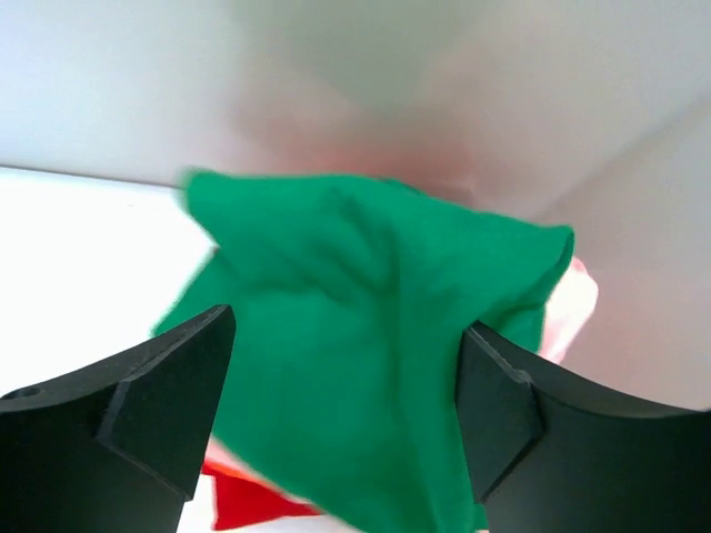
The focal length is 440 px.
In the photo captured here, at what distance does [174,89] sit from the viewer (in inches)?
11.28

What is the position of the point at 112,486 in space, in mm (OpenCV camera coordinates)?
(-44, 39, 78)

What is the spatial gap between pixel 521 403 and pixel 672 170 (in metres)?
0.31

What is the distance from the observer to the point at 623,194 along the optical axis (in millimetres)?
344

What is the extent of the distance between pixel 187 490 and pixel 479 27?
262 mm

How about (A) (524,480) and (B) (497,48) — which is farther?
(B) (497,48)

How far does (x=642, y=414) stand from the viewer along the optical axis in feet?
0.20

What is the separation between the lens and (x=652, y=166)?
0.31m

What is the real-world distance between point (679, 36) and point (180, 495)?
1.089 feet

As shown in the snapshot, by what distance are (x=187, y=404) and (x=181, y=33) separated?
0.736ft

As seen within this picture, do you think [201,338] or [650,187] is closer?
[201,338]

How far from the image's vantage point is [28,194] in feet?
1.20

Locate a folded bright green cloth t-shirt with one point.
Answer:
(367,288)

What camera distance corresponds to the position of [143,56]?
0.850 ft

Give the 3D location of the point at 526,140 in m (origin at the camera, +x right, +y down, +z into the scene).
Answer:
(0.136, -0.106, 0.346)

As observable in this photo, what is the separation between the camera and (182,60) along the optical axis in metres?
0.26

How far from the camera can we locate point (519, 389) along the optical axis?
0.09 meters

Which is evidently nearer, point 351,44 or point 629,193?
point 351,44
